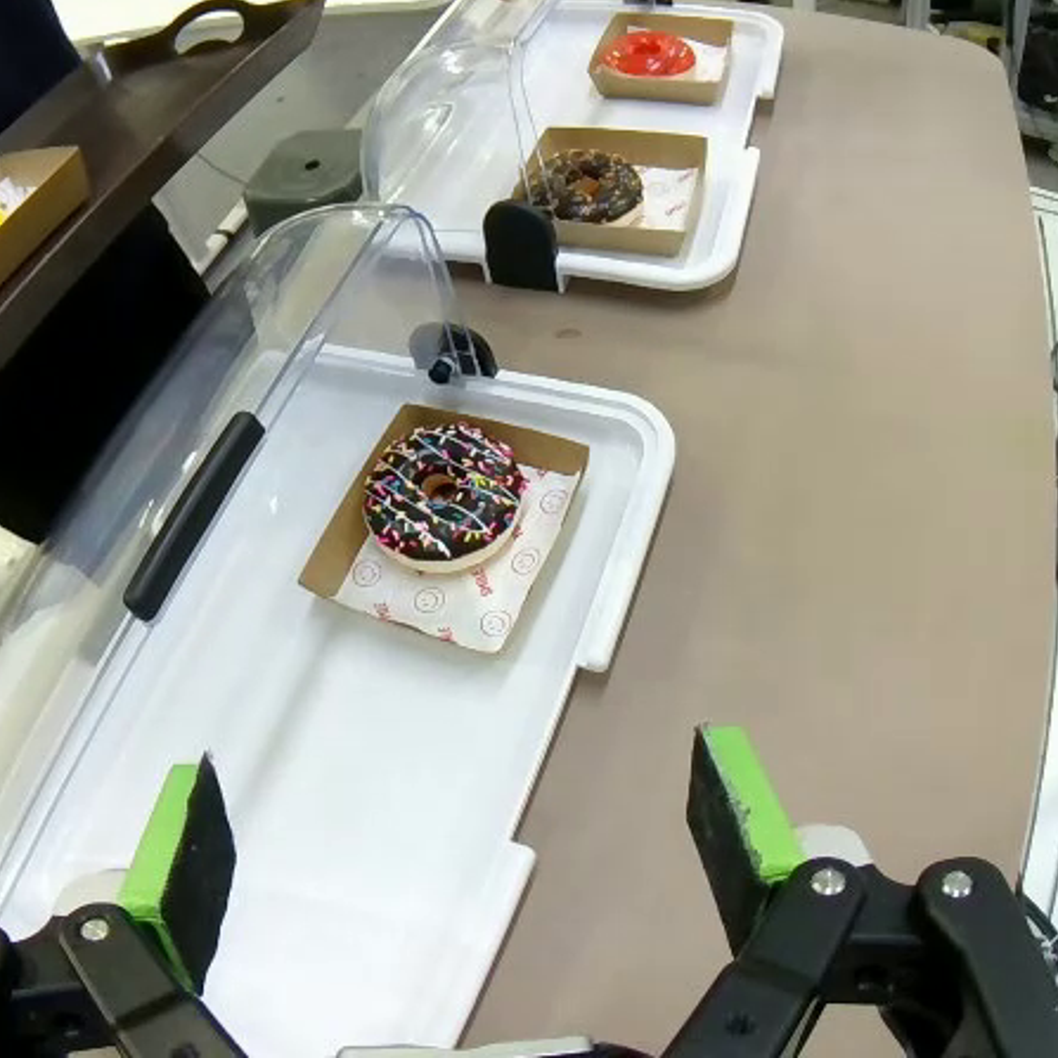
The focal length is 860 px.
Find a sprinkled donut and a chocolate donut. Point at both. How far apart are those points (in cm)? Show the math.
Sprinkled donut: at (446, 488), depth ≈ 49.6 cm
Chocolate donut: at (588, 183), depth ≈ 64.2 cm
Offset in the image plane ≈ 27.0 cm
Depth offset = 64.2 - 49.6 = 14.6 cm
Straight-line distance = √(offset in the image plane² + depth offset²) = √(27.0² + 14.6²) = 30.7 cm
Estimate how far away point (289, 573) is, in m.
0.524
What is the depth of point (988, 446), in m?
0.479
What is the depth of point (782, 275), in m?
0.592
